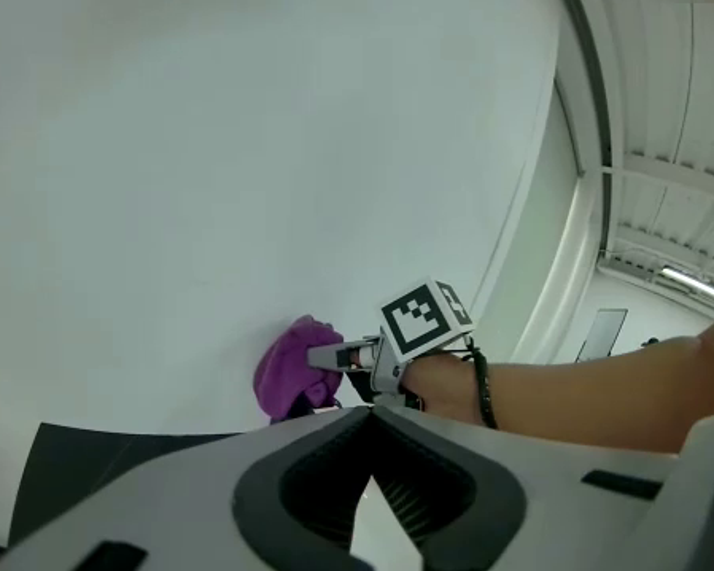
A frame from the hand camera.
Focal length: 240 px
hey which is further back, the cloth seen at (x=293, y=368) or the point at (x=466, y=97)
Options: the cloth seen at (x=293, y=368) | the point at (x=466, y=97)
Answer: the point at (x=466, y=97)
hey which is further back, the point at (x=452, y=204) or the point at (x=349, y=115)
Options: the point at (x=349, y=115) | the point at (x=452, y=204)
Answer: the point at (x=452, y=204)
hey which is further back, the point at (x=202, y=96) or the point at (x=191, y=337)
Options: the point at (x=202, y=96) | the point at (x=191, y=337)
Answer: the point at (x=191, y=337)
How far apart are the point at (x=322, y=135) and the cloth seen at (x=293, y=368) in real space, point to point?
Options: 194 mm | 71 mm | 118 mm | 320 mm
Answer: 320 mm
